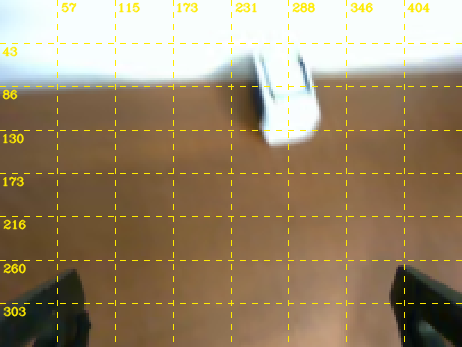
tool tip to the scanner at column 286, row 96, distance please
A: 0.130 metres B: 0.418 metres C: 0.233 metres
B: 0.418 metres
